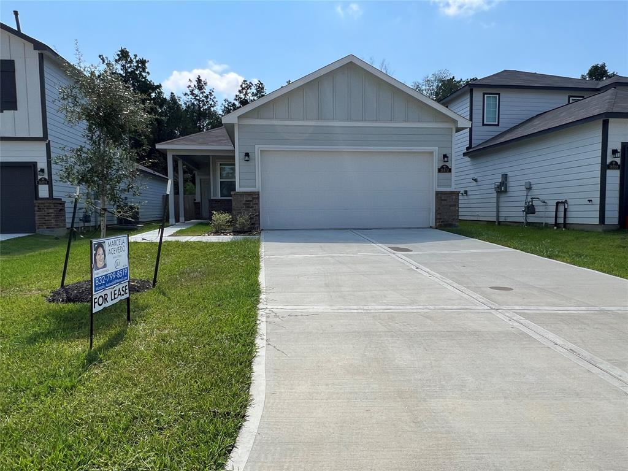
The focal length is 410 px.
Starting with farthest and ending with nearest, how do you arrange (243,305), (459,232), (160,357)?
1. (459,232)
2. (243,305)
3. (160,357)

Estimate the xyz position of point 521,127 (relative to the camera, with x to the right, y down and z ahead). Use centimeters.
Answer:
(822, -426, 1616)

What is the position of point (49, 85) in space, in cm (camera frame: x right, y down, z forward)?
(-821, -466, 1268)

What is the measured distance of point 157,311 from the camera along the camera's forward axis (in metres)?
4.42

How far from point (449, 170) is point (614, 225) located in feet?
15.6

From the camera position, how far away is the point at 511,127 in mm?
17719

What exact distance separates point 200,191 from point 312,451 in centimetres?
1861

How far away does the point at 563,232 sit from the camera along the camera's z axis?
11.8 metres

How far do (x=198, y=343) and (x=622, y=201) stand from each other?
1267 centimetres

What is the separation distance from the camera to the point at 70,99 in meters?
5.27

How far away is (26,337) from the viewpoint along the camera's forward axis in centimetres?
372

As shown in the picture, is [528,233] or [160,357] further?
[528,233]

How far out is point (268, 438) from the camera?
92.1 inches

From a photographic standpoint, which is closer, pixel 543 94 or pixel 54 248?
pixel 54 248

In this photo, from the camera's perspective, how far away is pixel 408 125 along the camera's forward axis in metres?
12.2

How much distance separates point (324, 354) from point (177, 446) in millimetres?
1486

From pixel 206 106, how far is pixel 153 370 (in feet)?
131

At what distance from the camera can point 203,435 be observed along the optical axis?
229 cm

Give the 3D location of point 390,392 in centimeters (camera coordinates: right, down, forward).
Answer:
(54, 109, 284)

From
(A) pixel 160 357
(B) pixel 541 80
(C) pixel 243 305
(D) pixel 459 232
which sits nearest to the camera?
(A) pixel 160 357

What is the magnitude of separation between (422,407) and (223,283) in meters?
3.54

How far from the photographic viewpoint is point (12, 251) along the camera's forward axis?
9148mm
